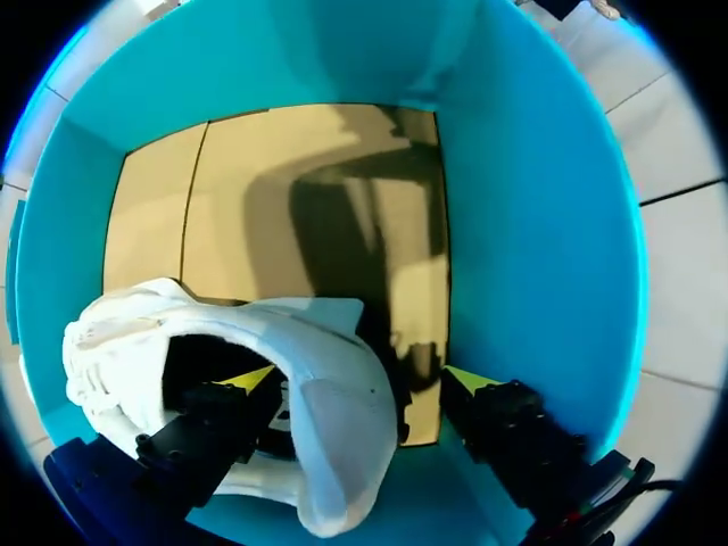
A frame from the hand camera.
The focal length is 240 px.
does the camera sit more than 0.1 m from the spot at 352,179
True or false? true
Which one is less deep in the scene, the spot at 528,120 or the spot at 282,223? The spot at 528,120 is nearer the lens.
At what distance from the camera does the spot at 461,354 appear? The camera is 0.142 m from the spot at 461,354.
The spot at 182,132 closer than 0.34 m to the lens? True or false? true
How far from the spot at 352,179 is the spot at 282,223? It comes to 0.060 m.
